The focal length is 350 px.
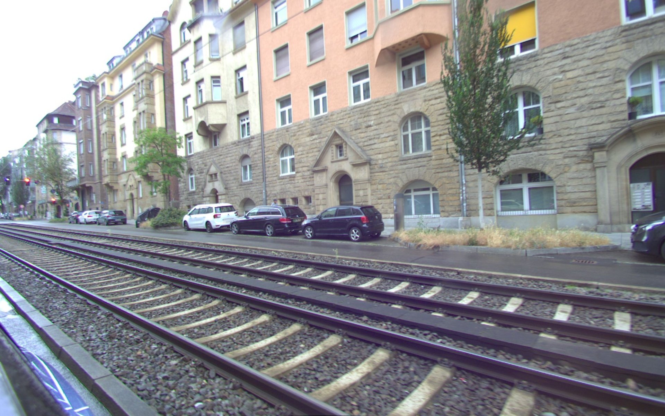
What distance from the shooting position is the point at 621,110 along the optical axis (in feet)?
38.8

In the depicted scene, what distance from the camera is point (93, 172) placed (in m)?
49.5

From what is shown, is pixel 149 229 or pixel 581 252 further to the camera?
pixel 149 229

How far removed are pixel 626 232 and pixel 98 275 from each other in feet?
53.5

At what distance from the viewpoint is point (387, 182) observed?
17875 millimetres

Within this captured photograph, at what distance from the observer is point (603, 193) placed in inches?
471

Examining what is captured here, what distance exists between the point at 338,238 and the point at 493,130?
7382mm

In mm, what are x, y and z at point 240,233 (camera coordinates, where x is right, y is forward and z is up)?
(-4660, 18629, -1393)

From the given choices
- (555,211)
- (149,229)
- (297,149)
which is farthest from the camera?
(149,229)

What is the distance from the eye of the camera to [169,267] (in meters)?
8.67

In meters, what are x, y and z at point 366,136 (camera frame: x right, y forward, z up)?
(2.10, 18.63, 3.69)

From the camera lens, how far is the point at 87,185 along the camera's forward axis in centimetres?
4884

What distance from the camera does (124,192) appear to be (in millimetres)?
42418

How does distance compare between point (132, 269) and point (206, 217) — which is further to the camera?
point (206, 217)

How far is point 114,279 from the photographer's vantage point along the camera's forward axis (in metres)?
8.15

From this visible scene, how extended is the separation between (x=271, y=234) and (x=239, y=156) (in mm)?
11315

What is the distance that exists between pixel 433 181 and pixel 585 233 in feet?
22.1

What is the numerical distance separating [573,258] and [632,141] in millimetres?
5745

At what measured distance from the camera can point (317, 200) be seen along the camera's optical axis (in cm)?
2085

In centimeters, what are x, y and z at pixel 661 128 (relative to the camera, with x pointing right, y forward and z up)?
(1081, 1119, 247)

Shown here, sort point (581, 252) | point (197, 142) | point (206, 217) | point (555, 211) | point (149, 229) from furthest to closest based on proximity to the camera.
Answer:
1. point (197, 142)
2. point (149, 229)
3. point (206, 217)
4. point (555, 211)
5. point (581, 252)

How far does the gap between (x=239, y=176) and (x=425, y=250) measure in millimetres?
18521

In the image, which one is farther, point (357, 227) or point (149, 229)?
point (149, 229)
